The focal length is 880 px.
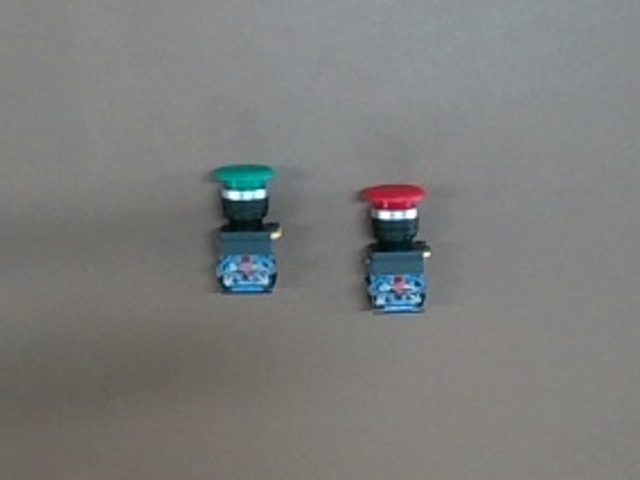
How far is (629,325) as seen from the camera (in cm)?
58.3

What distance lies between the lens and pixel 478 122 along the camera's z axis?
55.8cm

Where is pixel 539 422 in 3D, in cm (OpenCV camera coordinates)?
(14.7, 12.3, 59.1)

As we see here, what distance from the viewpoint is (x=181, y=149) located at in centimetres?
55.4

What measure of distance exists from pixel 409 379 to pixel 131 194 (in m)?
0.219

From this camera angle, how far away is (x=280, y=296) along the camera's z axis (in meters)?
0.572

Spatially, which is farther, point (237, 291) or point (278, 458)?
point (278, 458)

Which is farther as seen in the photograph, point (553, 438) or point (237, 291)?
point (553, 438)

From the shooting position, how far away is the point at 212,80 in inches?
21.56

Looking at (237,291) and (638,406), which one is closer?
(237,291)

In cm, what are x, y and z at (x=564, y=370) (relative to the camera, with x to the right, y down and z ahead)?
(16.3, 8.7, 58.6)

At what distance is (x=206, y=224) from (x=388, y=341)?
0.468ft

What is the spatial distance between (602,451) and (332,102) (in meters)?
0.298

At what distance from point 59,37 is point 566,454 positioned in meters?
0.431

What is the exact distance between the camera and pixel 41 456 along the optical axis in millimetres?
582

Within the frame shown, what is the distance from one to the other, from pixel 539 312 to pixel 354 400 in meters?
0.135

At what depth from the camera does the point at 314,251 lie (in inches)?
22.36

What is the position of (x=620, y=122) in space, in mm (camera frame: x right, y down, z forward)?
(192, -75, 561)

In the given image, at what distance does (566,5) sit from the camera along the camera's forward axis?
1.797 ft

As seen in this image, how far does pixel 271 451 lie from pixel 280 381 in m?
0.049

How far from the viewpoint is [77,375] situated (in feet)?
1.885
